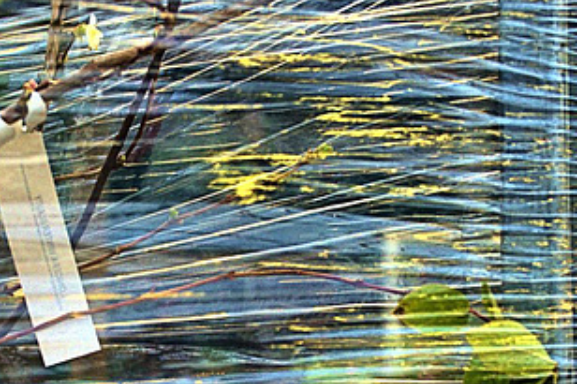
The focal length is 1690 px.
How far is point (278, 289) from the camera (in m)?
0.793
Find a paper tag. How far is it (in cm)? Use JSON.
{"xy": [42, 248], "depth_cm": 72.9}
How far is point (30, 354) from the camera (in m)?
0.741
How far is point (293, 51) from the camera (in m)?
0.798
